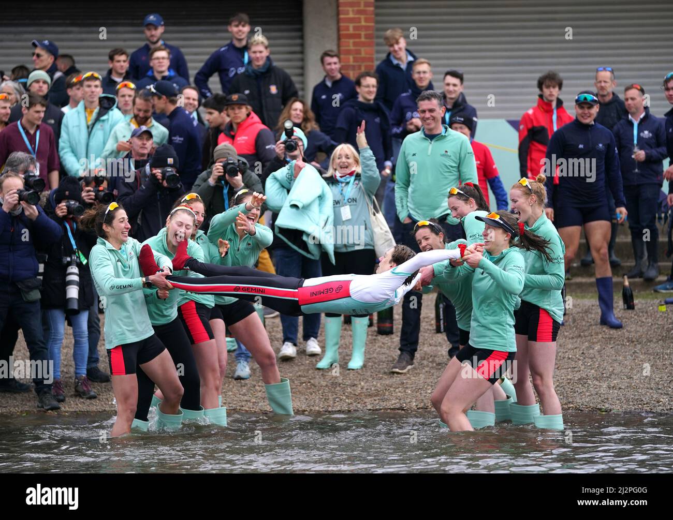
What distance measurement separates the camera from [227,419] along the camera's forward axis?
1616cm

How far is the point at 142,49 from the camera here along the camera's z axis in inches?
1014

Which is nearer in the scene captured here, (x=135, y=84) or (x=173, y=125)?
(x=173, y=125)

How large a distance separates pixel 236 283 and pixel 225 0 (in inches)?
739

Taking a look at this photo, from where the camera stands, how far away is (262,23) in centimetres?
3209

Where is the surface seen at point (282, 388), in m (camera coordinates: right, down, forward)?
(-0.46, 1.10, 16.28)

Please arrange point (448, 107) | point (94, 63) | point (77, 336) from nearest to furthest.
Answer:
point (77, 336) → point (448, 107) → point (94, 63)

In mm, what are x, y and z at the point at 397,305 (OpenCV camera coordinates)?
(788, 590, 24562)

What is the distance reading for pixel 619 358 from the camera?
19.1m

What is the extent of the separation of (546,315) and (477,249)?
48.9 inches

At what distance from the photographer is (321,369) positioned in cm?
1914

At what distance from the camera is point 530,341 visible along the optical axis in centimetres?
1417

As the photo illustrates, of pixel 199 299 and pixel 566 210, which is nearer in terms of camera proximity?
pixel 199 299

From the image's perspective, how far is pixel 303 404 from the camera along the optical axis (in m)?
17.4

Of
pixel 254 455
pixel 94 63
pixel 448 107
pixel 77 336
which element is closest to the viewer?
pixel 254 455

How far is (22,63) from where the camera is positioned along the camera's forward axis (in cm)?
3131

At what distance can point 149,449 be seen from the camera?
1372 cm

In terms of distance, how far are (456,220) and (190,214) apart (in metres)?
4.43

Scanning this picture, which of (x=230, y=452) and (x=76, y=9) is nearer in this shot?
(x=230, y=452)

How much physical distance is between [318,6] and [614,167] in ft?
37.7

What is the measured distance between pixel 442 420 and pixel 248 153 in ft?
23.1

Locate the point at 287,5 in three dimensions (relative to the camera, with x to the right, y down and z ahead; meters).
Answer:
(-0.84, -4.32, 32.12)

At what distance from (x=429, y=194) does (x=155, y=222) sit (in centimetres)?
273
